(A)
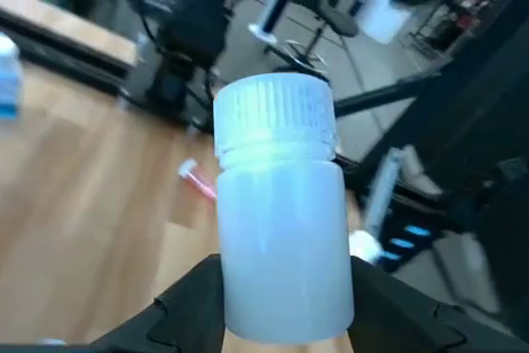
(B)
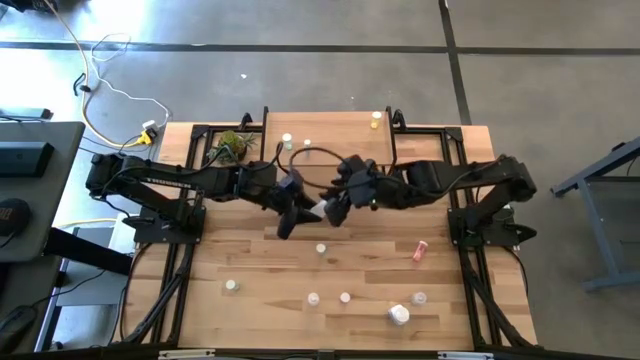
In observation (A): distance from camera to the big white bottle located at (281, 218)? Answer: about 3.5 in
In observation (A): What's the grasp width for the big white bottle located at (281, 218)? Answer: about 1.3 in
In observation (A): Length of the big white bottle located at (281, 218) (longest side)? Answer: about 2.6 in
